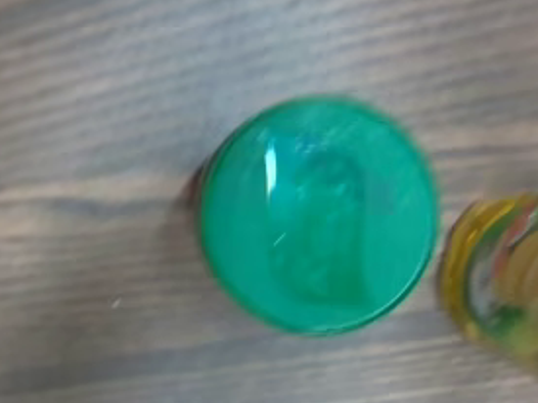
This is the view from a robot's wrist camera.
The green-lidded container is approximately 6 cm in width.
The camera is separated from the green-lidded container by 17 cm.
